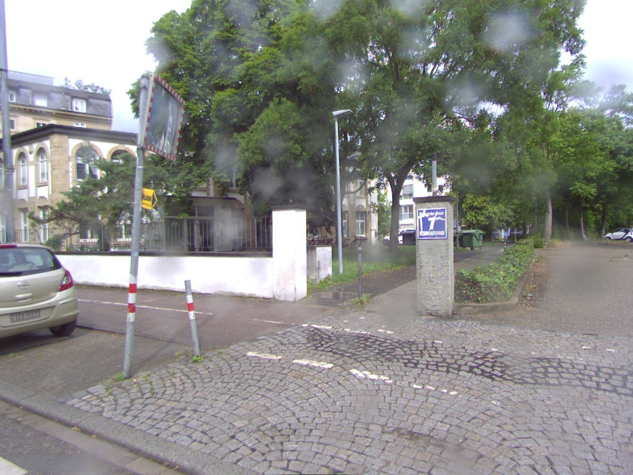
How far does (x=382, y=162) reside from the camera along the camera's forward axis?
1252 centimetres

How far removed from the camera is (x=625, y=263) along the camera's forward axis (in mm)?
14918

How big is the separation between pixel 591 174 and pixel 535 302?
3041 cm

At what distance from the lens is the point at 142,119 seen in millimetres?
3806

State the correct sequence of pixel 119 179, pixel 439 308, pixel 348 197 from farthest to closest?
pixel 348 197 > pixel 119 179 > pixel 439 308

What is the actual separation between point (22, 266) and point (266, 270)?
4236 mm

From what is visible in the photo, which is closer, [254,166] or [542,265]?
[542,265]

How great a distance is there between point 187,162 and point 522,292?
57.8ft

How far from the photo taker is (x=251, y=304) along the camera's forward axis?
8.08 meters

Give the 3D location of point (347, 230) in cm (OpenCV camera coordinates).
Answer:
(285, -55, 3541)

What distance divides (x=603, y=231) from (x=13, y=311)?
54.4 metres

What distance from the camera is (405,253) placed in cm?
1684

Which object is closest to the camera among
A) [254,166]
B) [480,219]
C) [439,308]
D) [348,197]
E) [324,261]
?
[439,308]

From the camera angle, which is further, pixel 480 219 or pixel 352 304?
pixel 480 219

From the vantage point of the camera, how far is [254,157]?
50.8ft

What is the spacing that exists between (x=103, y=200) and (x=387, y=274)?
14782 millimetres

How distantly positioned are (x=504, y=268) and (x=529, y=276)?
291cm

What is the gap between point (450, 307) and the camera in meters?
6.57

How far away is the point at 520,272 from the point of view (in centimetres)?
1011

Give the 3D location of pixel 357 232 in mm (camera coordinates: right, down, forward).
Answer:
(3761, -412, 35784)

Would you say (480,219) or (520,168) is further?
(480,219)

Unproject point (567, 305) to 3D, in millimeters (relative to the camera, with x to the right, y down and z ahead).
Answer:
(4412, 1142, 6833)

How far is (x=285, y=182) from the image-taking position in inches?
701
